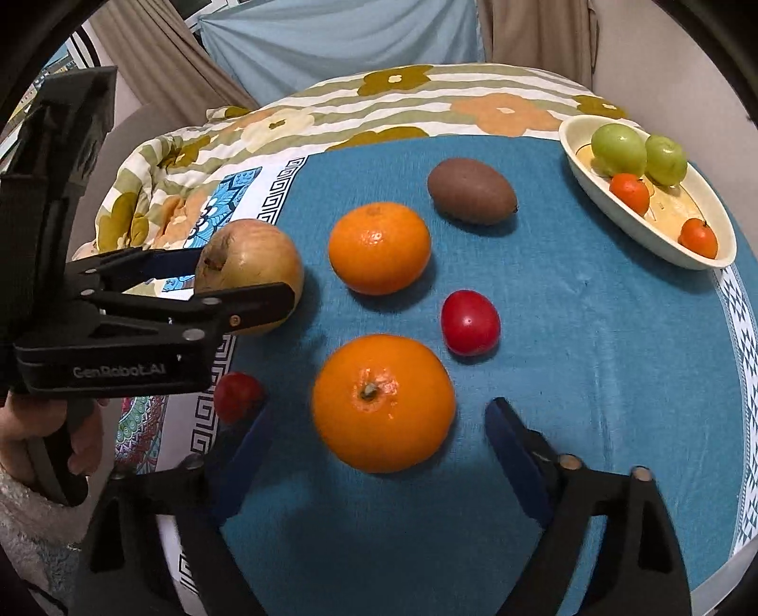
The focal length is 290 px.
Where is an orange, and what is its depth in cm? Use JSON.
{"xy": [383, 401], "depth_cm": 10.1}
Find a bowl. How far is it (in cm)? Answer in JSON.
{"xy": [574, 131], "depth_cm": 18.2}
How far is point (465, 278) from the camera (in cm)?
16.9
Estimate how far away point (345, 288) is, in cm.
18.6
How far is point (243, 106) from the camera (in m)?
1.105
